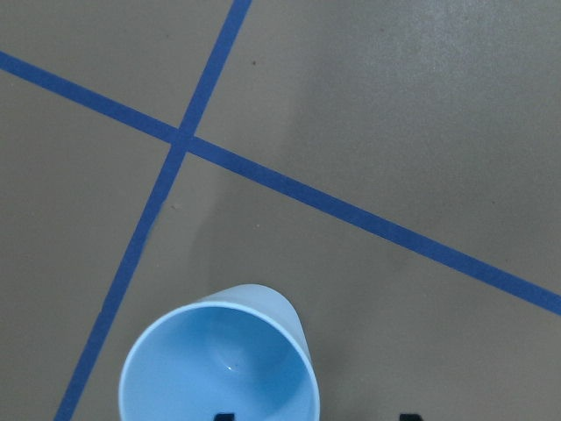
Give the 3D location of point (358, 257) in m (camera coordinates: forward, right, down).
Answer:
(0.226, 0.043, 0.027)

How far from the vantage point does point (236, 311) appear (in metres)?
0.229

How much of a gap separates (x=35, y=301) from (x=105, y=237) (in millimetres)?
61

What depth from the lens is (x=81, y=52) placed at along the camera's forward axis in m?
0.238

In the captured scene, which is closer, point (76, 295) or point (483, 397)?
point (483, 397)

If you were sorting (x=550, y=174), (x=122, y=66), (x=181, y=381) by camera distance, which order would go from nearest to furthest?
(x=181, y=381)
(x=550, y=174)
(x=122, y=66)

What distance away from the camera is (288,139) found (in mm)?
228

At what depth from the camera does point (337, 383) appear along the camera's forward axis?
0.229m

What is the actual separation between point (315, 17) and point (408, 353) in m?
0.194

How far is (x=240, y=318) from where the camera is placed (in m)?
0.229

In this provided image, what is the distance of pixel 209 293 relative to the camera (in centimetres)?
23.5

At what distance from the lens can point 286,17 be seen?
227mm

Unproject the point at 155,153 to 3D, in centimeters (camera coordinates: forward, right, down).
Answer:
(23.6, -7.3, -3.3)

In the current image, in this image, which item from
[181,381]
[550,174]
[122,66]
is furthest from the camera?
[122,66]

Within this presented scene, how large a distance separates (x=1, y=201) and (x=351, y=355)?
229 millimetres

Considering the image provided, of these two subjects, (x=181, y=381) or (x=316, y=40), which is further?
(x=316, y=40)

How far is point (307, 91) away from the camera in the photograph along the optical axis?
0.744ft

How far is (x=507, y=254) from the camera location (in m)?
0.219

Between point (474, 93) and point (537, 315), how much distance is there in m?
0.125

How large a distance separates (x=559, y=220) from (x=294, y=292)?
0.148 m

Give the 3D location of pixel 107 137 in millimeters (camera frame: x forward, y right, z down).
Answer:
(239, -102, -42)

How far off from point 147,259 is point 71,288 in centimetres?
5.2

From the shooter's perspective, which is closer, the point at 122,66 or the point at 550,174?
the point at 550,174
